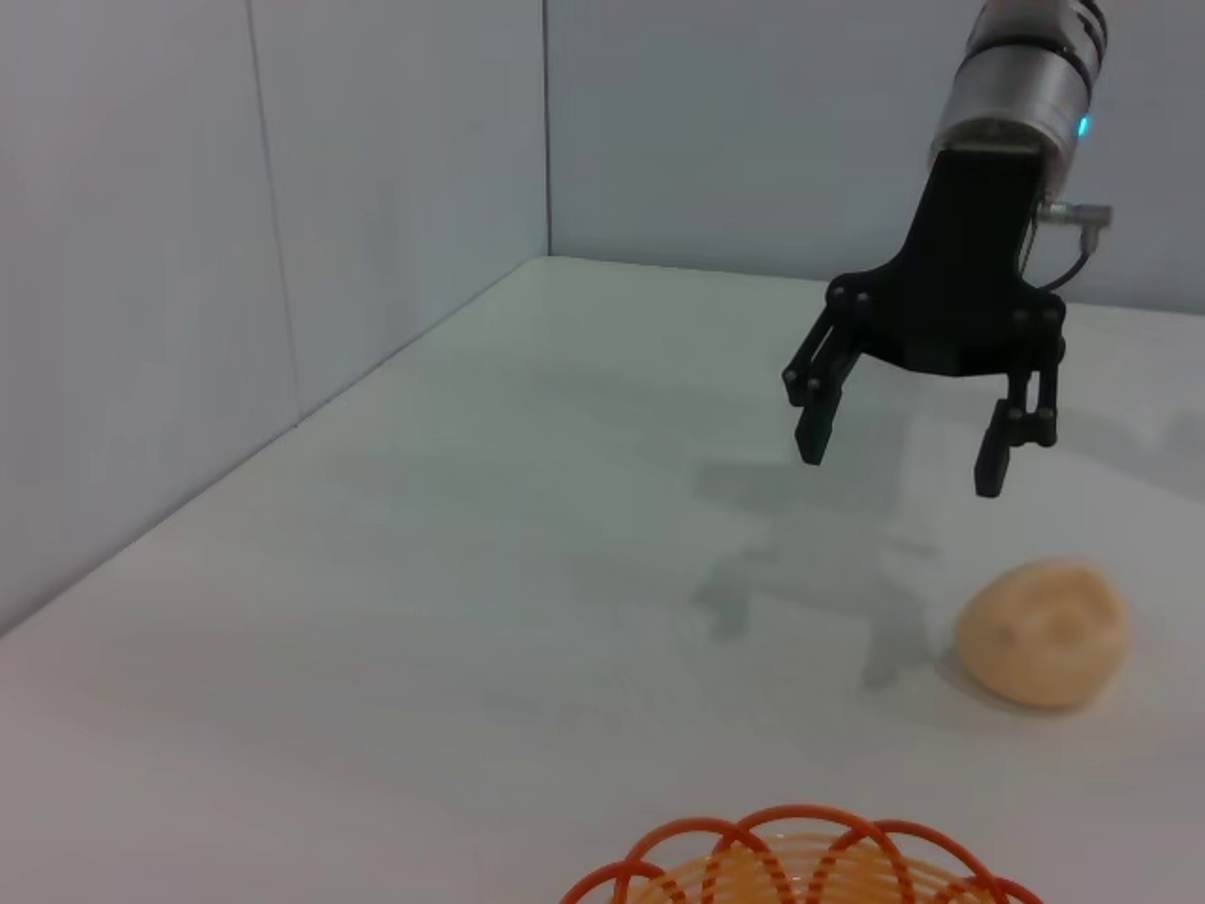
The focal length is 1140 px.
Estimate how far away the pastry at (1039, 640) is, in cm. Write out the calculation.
Real span ≈ 6.3 cm
Edge pixels: (989, 691), (1104, 577)
Span in pixels = √((1104 - 989)² + (691 - 577)²) = 162 px
Distance = focal length × real span / span in pixels = 1140 × 6.3 / 162 = 44.3 cm
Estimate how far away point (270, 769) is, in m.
0.418
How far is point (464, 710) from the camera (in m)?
0.448
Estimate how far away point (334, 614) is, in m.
0.506
